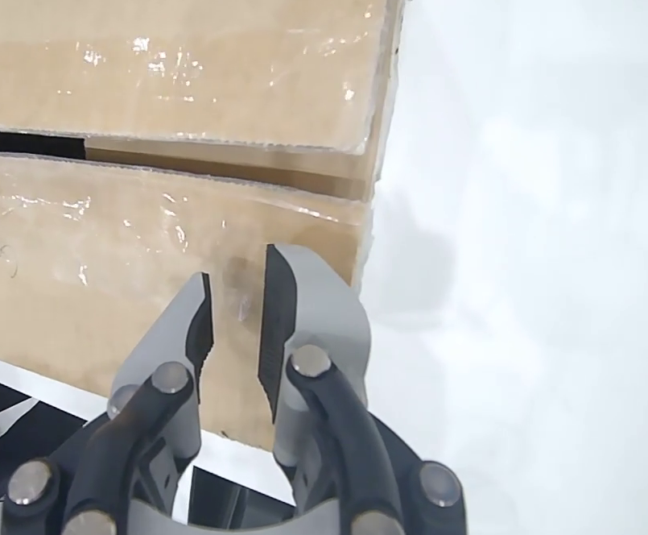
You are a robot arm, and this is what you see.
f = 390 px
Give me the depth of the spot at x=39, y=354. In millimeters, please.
Roughly 177 millimeters.

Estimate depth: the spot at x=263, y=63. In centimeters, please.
Roughly 10.8 centimeters.

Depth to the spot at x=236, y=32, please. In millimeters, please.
Roughly 107 millimeters.

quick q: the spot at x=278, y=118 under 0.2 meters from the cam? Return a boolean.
True

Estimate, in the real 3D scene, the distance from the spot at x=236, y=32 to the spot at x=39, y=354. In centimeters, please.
Roughly 18.1 centimeters.

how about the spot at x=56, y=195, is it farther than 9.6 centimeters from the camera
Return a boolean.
True

